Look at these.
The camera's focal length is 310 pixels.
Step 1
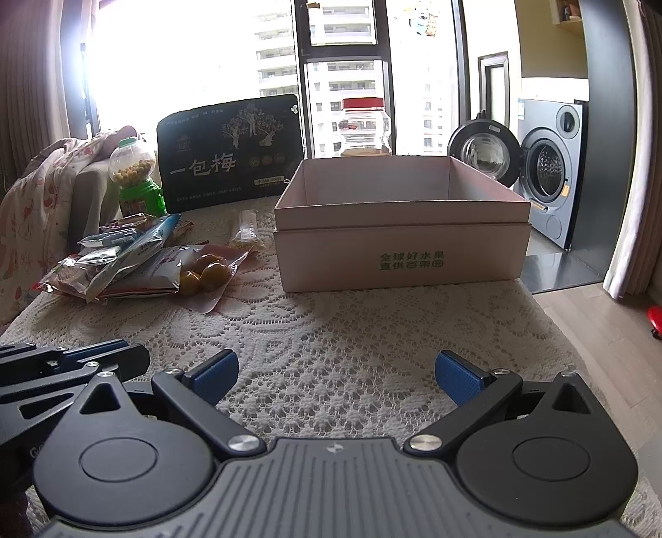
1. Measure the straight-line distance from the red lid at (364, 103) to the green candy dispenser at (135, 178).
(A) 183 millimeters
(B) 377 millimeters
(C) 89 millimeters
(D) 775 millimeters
B
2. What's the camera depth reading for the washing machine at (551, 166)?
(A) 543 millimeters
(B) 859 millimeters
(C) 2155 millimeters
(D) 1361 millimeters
D
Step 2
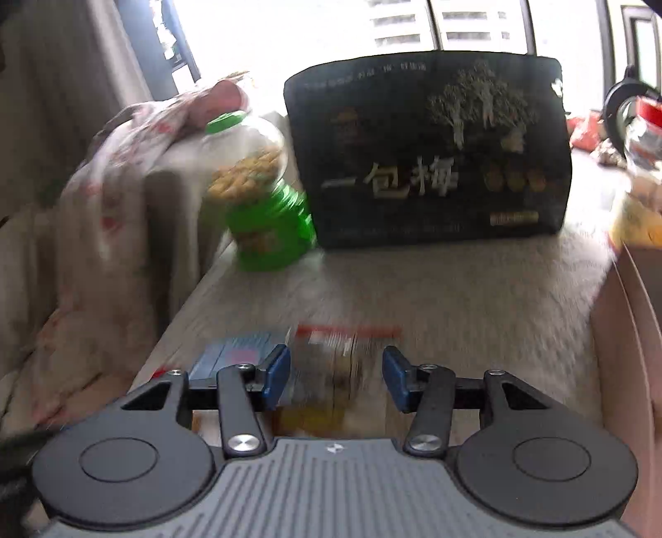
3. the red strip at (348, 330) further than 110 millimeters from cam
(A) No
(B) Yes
B
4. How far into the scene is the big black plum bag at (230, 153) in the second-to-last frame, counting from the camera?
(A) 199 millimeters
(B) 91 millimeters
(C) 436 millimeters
C
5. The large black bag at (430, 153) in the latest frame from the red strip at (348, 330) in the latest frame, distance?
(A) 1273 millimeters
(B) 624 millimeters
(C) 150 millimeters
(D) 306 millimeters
C
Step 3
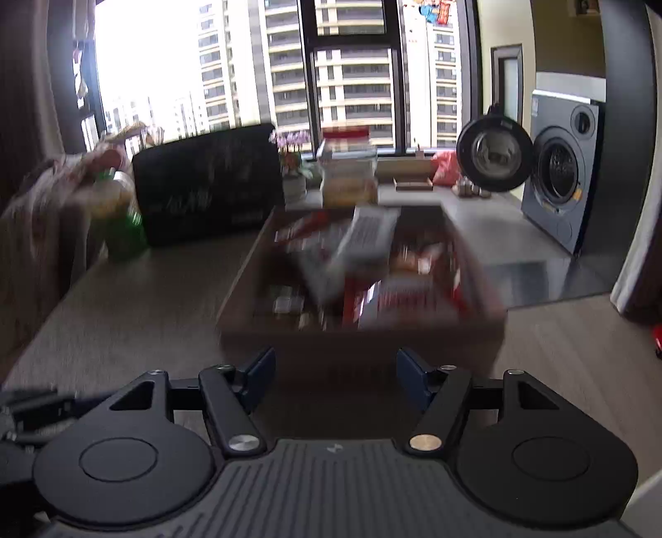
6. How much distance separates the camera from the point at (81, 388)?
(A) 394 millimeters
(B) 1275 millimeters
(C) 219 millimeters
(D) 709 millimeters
C
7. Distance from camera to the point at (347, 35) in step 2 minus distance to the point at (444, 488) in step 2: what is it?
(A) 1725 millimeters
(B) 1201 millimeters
A
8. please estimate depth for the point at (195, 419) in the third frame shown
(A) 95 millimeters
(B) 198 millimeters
B
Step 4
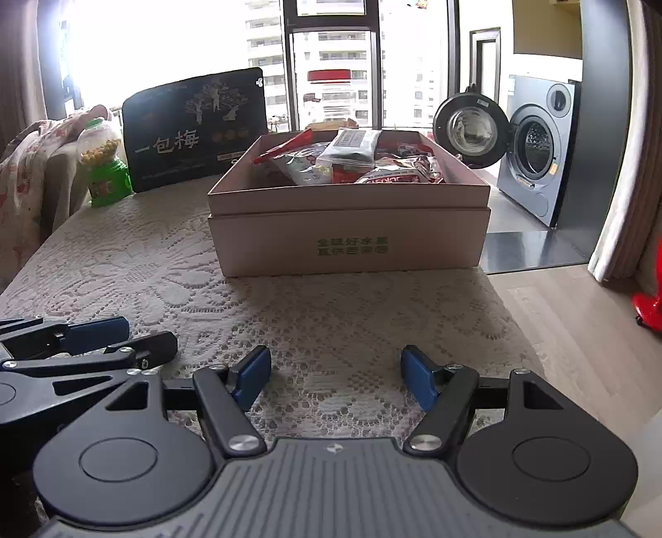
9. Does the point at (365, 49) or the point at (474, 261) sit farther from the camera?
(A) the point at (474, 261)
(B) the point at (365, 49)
B
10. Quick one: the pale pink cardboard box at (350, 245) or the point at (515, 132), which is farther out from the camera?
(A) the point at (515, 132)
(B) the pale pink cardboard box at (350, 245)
A
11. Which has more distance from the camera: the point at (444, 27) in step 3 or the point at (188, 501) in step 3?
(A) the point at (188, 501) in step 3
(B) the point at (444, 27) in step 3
B
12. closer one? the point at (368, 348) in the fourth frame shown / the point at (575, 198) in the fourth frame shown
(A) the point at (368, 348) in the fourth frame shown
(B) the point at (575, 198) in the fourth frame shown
A
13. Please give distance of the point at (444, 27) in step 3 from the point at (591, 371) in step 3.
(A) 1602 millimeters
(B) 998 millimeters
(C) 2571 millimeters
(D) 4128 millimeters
C
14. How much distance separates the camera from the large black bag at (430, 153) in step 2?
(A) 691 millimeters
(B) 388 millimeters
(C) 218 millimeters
C
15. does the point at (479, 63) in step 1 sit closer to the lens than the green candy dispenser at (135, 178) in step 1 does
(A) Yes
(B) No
B
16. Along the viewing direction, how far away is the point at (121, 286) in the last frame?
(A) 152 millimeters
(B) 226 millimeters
B
